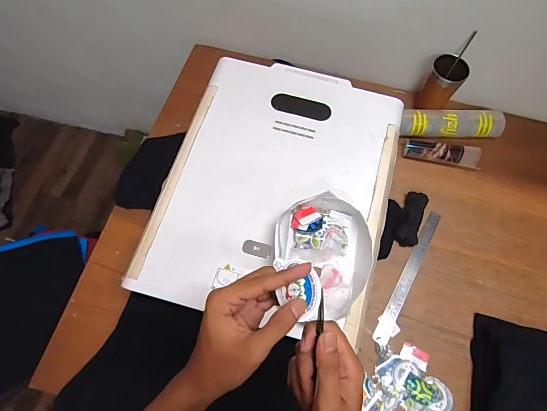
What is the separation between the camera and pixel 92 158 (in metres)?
1.79

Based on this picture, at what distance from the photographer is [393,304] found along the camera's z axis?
2.322 ft

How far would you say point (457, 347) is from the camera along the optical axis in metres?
0.68

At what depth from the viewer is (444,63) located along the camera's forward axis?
78.8cm

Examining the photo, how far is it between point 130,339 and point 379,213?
50.0 cm

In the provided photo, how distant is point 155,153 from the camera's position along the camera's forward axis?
2.734 ft

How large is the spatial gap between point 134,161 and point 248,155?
334 mm

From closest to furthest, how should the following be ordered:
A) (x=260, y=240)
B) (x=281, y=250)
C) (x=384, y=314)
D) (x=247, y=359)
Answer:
(x=247, y=359) → (x=281, y=250) → (x=260, y=240) → (x=384, y=314)

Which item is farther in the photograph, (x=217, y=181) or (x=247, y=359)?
(x=217, y=181)

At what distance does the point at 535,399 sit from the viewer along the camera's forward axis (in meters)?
0.63

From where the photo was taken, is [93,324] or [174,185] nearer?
[174,185]

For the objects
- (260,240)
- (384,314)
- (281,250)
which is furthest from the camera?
(384,314)

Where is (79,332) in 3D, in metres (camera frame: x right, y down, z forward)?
(-0.393, 0.257, 0.702)

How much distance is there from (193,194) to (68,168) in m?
1.43

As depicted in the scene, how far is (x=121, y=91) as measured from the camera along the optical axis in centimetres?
186.5

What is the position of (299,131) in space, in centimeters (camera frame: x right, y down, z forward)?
(5.1, -14.6, 66.5)

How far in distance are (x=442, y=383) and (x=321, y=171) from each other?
48.0cm

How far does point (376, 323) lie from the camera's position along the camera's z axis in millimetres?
698

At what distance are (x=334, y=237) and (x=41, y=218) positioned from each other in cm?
159.3

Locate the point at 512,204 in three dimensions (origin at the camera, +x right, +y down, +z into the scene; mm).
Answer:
(576, -3, 789)

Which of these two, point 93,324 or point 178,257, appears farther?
point 93,324

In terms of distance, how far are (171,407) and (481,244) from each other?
727mm

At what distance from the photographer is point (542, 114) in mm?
862
